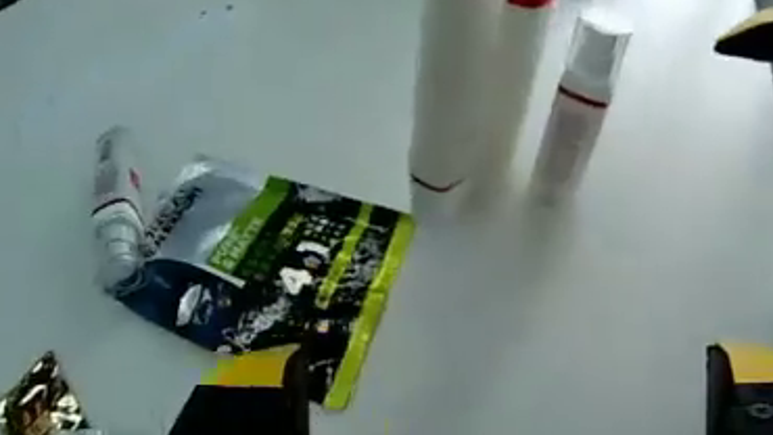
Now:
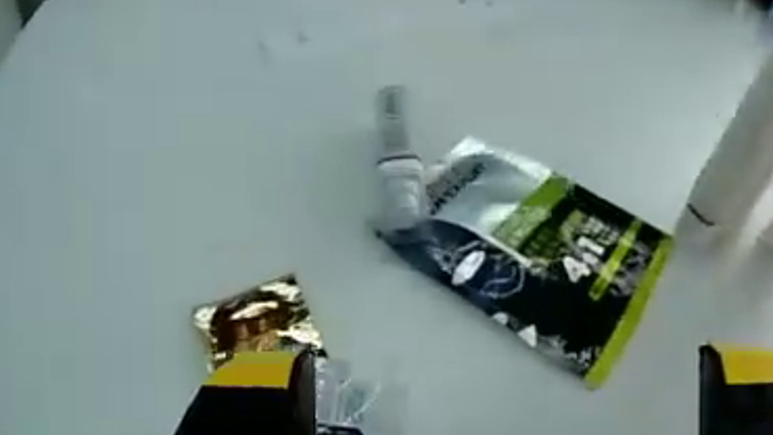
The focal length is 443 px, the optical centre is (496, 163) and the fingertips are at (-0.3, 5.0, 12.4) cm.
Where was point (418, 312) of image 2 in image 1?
[154, 362]
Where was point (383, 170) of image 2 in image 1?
[95, 222]
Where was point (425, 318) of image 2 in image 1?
[160, 367]
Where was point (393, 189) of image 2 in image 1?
[106, 239]
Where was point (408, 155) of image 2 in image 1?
[115, 200]
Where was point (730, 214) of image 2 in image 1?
[466, 172]
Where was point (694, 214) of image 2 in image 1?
[419, 183]
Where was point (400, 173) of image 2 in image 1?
[107, 221]
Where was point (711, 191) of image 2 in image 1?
[428, 151]
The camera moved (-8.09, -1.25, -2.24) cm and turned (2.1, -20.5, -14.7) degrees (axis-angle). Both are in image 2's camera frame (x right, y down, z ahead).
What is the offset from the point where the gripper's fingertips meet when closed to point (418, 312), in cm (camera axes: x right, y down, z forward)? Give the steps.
Match in image 1: (154, 362)
Lens distortion: too large to triangulate
Depth ≈ 21.4 cm
Right of the camera ≈ -3.9 cm
Down from the camera ≈ 7.6 cm
From the fingertips = (right, down, depth) − fingertips = (-3.9, 7.6, 21.4) − (-0.3, 5.0, 12.4) = (-3.6, 2.6, 9.0) cm
Between the fingers? no
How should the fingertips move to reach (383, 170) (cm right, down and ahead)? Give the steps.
Match in image 1: (95, 222)
Lens distortion: too large to triangulate
Depth ≈ 24.9 cm
Right of the camera = (x − centre x) × depth / focal length = (383 − 496) × 24.9 / 443 = -6.4 cm
Down from the camera = (y − centre y) × depth / focal length = (170 − 163) × 24.9 / 443 = 0.4 cm
From the fingertips = (right, down, depth) − fingertips = (-6.4, 0.4, 24.9) − (-0.3, 5.0, 12.4) = (-6.1, -4.6, 12.5) cm
Between the fingers? no
